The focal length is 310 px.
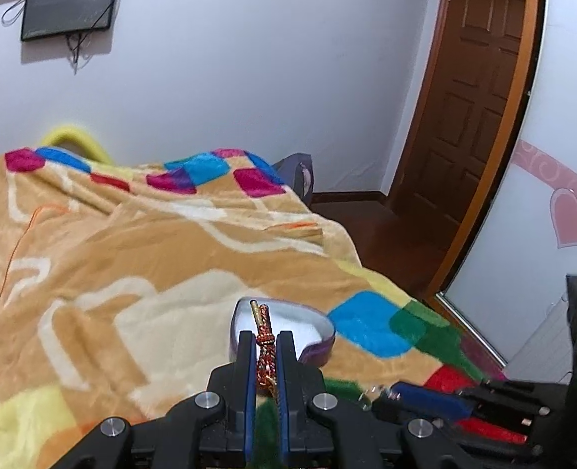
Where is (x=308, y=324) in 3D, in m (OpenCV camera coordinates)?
(0.020, 0.087, 0.291)

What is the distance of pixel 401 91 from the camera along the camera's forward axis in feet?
6.150

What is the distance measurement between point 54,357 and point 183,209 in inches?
17.87

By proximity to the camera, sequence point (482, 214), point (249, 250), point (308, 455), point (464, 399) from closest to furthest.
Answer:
point (308, 455)
point (464, 399)
point (249, 250)
point (482, 214)

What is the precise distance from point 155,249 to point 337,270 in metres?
0.239

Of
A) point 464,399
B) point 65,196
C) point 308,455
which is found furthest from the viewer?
point 65,196

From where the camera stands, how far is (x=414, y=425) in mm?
63

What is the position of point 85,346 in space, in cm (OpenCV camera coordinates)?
(-18.7, 9.9, 22.5)

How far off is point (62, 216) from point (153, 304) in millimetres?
297

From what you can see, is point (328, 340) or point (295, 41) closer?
point (328, 340)

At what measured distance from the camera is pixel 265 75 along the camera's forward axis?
1391 millimetres

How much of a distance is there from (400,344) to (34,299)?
0.415 meters

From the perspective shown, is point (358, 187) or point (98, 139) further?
point (358, 187)

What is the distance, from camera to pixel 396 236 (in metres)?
1.923

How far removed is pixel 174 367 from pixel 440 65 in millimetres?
2187

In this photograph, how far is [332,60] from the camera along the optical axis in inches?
59.43

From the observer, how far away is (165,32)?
3.418ft

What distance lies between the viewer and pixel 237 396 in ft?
0.257

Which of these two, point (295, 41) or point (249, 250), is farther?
point (295, 41)

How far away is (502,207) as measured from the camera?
97.9 centimetres

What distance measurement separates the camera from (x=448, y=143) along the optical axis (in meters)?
1.733

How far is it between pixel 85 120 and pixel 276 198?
0.996 m

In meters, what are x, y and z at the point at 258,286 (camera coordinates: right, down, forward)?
(-0.036, 0.062, 0.362)
